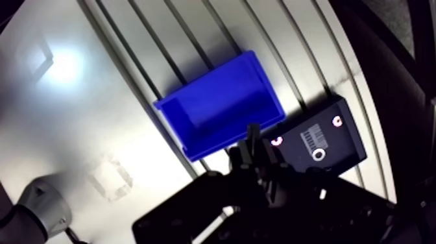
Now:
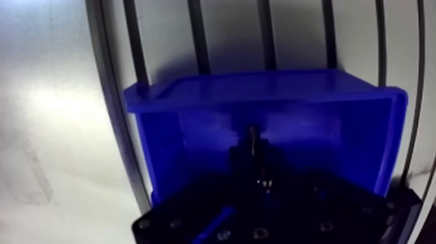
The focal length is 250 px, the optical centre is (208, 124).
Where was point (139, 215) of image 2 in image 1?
[183, 168]
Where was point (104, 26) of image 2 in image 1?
[133, 81]
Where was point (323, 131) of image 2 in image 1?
[251, 84]
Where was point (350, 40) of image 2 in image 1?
[242, 36]
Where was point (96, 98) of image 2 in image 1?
[142, 113]
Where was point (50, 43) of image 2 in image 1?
[110, 97]
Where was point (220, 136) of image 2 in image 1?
[204, 108]
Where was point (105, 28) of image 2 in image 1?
[134, 81]
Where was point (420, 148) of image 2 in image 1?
[326, 67]
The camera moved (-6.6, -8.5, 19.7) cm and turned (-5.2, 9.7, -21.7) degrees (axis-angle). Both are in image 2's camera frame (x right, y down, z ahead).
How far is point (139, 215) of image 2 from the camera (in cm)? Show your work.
Match in image 1: (183, 168)
Lens distortion: too large to triangulate
Estimated depth ≈ 22.9 cm
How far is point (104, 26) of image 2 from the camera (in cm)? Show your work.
Match in image 1: (133, 81)
Lens distortion: too large to triangulate
Estimated depth ≈ 17.7 cm
